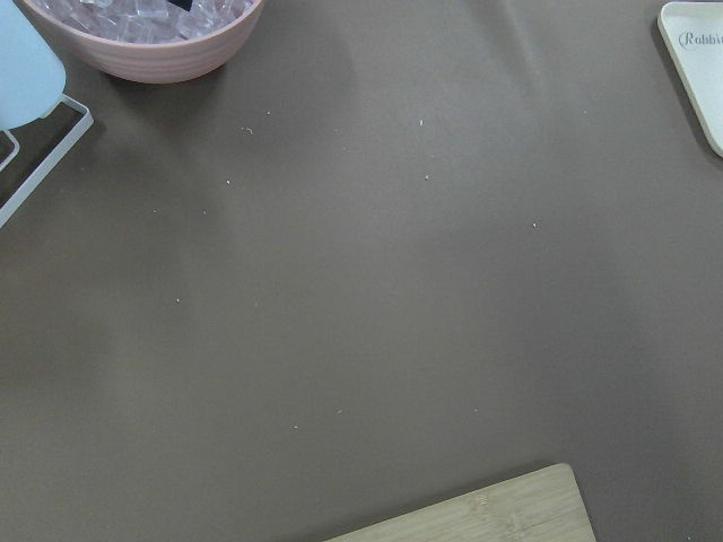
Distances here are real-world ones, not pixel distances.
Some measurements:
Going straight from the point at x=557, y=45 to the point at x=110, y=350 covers 54.8 centimetres.
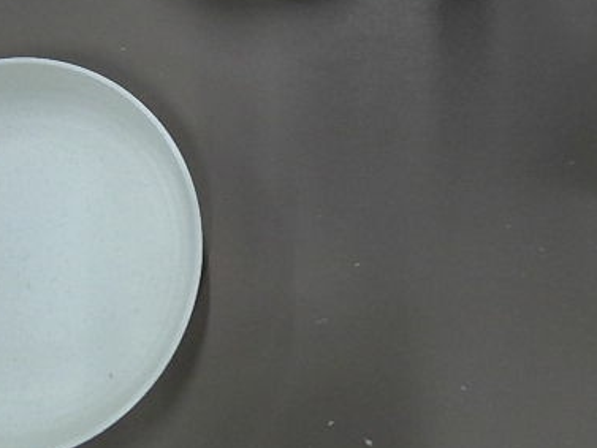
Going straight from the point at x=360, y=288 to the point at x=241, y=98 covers 11.6 centimetres.
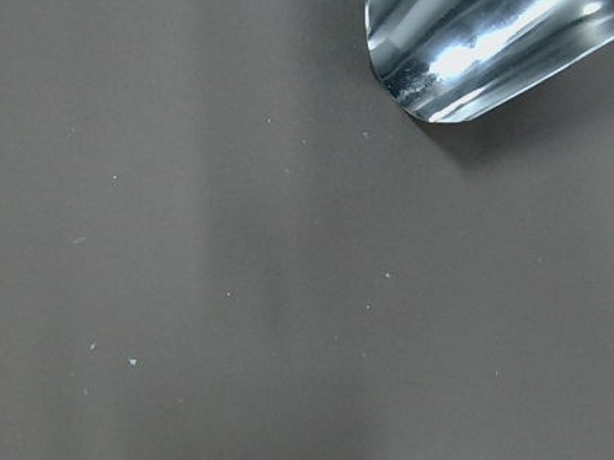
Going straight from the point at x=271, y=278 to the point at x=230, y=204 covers 3.8 centimetres.
